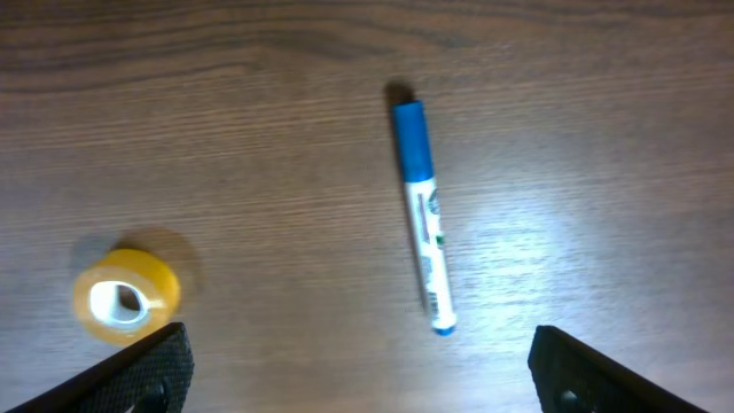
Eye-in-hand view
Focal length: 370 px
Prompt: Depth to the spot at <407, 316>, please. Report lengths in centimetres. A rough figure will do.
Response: 23

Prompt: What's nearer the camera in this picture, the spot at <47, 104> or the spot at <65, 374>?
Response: spot at <47, 104>

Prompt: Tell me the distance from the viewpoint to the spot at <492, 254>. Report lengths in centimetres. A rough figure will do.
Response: 22

